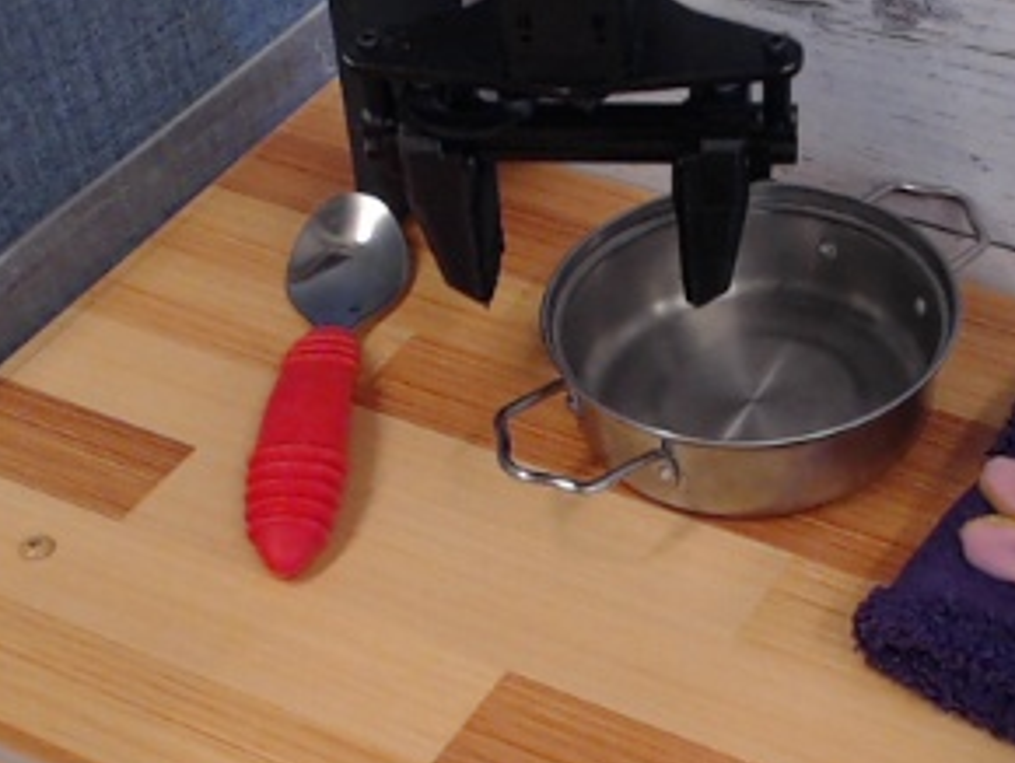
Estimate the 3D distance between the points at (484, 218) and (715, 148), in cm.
6.7
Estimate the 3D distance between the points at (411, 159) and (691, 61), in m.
0.068
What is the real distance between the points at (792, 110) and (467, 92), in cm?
7.6
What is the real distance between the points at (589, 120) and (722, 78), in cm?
3.6
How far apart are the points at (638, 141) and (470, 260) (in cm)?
5.2
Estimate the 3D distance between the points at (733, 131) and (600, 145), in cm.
3.2
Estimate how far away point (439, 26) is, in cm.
47.9
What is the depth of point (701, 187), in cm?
48.5
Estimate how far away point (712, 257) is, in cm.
50.3
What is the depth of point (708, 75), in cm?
46.8
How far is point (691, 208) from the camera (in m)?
0.490
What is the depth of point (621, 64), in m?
0.462
